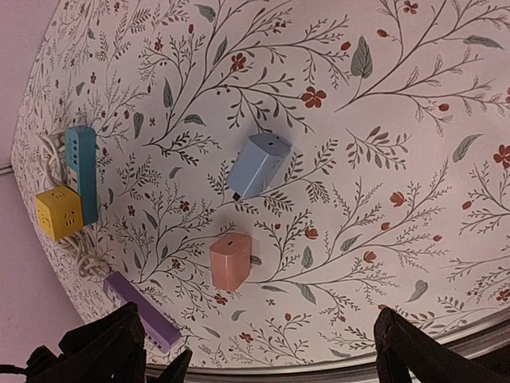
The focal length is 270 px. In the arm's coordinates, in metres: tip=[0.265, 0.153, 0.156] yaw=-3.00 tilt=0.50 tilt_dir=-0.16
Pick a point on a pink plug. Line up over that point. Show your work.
Pink plug: at (231, 251)
Spot straight below the gripper: (338, 206)
Offset right in the picture ≈ -0.084 m
Offset up in the picture ≈ -0.043 m
Picture right, in the arm's axes = (cos(yaw), sin(yaw)) = (cos(-3.00), sin(-3.00)) = (-0.990, -0.141)
Picture up, in the arm's axes = (-sin(yaw), cos(yaw)) = (0.141, -0.990)
Move = offset right × picture right + offset up × picture up = -0.084 × (-0.990, -0.141) + (-0.043) × (0.141, -0.990) = (0.077, 0.054) m
Goal = tip + move = (0.265, 0.153) + (0.077, 0.054) = (0.342, 0.207) m
Distance to move = √(0.077² + 0.054²) = 0.094 m
Lined up already (within 0.02 m)? 0.094 ≥ 0.02, so no
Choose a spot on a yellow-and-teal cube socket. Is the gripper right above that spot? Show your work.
Yellow-and-teal cube socket: at (80, 137)
Spot straight below the gripper: (338, 206)
Offset right in the picture ≈ -0.338 m
Offset up in the picture ≈ 0.060 m
Picture right, in the arm's axes = (cos(yaw), sin(yaw)) = (cos(-3.00), sin(-3.00)) = (-0.990, -0.141)
Picture up, in the arm's axes = (-sin(yaw), cos(yaw)) = (0.141, -0.990)
Move = offset right × picture right + offset up × picture up = -0.338 × (-0.990, -0.141) + 0.060 × (0.141, -0.990) = (0.343, -0.012) m
Goal = tip + move = (0.265, 0.153) + (0.343, -0.012) = (0.608, 0.141) m
Distance to move = √(0.343² + (-0.012)²) = 0.343 m
Lined up (within 0.02 m)? 0.343 ≥ 0.02, so no
